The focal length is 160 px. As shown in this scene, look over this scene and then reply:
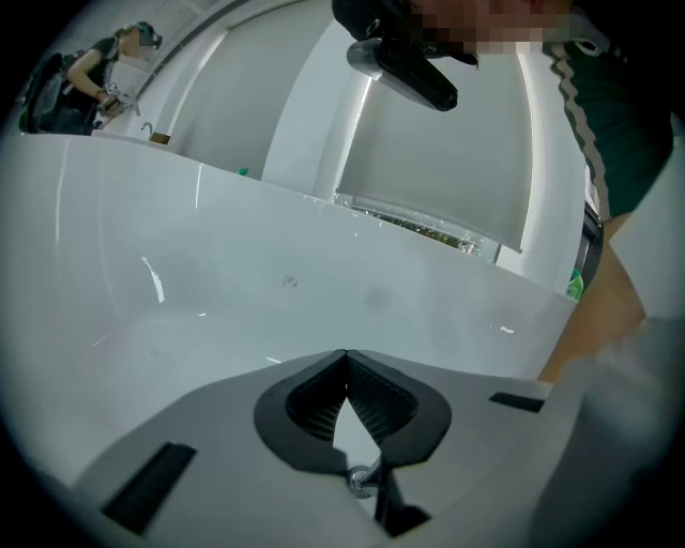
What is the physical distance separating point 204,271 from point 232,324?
204 millimetres

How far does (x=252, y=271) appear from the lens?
40.8 cm

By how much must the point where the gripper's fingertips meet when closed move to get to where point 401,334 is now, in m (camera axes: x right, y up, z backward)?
(0.123, -0.084, -0.231)

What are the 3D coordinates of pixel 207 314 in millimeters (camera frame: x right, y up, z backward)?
(-439, -129, -420)

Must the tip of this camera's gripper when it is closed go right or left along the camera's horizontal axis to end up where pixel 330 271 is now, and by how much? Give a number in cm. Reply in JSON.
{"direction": "left", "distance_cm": 3.9}

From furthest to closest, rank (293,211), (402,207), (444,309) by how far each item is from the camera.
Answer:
(402,207), (293,211), (444,309)

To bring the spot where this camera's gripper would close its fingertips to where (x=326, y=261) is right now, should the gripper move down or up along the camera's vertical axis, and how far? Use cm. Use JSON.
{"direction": "up", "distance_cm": 8.2}

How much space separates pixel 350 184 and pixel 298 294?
0.441 meters

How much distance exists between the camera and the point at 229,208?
421mm

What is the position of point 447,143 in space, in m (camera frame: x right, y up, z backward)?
(0.378, 0.474, -0.431)

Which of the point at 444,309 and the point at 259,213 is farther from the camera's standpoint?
the point at 259,213

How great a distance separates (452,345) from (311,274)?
1.217ft

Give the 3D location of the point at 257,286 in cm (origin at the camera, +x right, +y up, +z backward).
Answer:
(-23.3, -3.4, -40.5)

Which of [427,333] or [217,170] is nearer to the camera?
[427,333]

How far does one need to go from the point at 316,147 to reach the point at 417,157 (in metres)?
0.355

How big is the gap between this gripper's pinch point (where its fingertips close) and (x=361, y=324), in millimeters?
258

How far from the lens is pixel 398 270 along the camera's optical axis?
0.336 metres

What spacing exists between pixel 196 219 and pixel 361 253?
54.9 cm

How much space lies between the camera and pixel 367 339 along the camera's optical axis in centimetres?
35.5

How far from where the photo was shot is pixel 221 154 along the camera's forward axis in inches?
25.06

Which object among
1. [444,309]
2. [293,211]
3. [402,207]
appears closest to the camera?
[444,309]

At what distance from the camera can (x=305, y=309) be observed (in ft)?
1.248

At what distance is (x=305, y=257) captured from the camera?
0.377 meters

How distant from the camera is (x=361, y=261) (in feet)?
1.153

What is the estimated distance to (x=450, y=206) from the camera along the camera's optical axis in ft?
1.592

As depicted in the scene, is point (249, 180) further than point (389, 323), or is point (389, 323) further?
point (249, 180)

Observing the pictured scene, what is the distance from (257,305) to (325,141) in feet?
1.665
